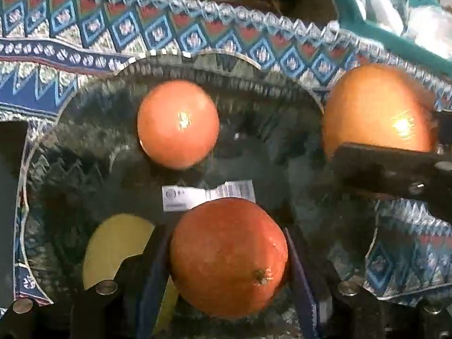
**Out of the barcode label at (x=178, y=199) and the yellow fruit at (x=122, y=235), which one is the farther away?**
the barcode label

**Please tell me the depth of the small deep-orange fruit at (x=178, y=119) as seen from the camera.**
19.8 cm

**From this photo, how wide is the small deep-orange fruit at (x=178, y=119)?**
6.1 cm

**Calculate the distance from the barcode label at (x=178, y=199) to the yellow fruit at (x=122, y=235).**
7.4 cm

